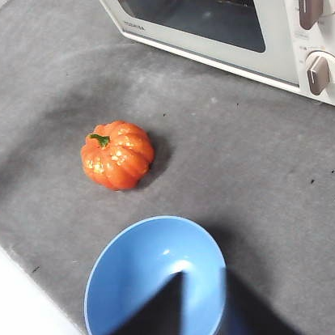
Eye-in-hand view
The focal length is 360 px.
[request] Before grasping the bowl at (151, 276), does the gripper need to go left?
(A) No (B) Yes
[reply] B
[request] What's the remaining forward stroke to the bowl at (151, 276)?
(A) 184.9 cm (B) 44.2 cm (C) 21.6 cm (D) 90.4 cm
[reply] C
